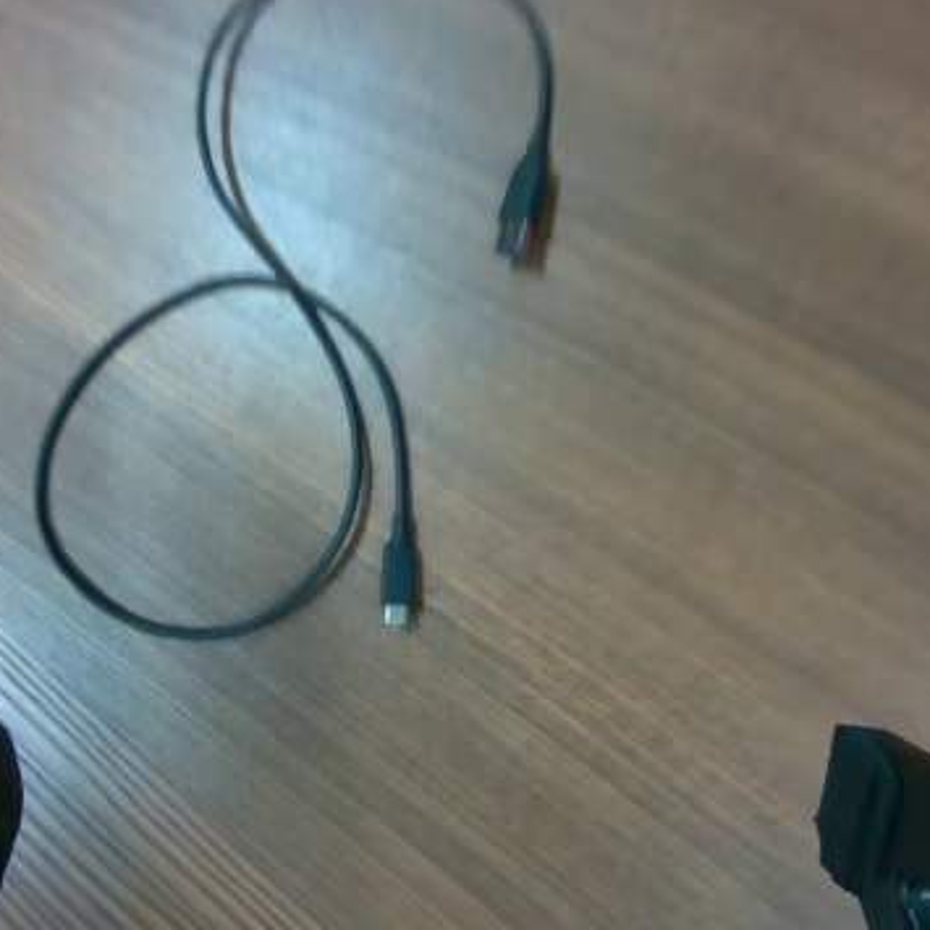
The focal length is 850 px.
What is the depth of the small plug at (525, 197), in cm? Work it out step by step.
Actual size ≈ 4.4 cm
Opposite edges: (513, 262), (535, 149)
Size in pixels = sqrt((535 - 513)^2 + (262 - 149)^2) = 115 px
Depth = focal length * actual size / size in pixels = 850 * 4.4 / 115 = 32.5 cm
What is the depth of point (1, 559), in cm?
36.7
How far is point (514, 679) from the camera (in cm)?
31.2
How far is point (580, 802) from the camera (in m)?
0.302
